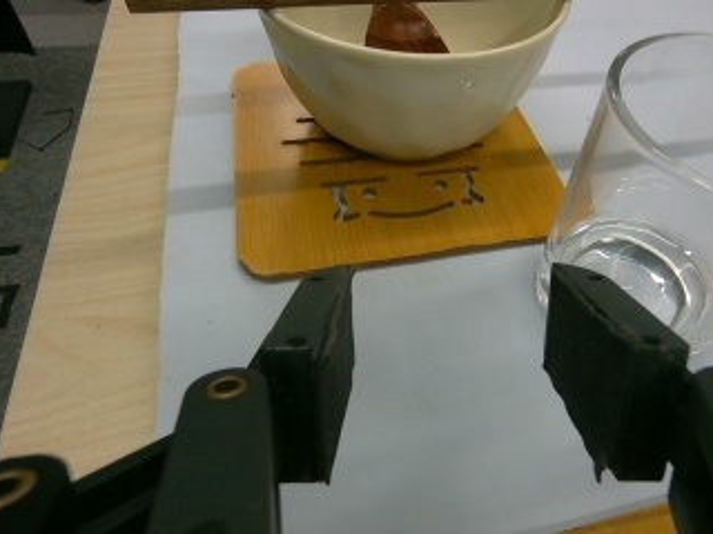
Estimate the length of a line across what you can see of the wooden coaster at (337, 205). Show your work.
True size ≈ 13.9 cm
Edges: (237, 170), (546, 161)
Apparent size = √((546 − 237)² + (170 − 161)²) = 309 px
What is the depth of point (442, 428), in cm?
15.2
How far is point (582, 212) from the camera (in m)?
0.136
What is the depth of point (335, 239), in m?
0.190
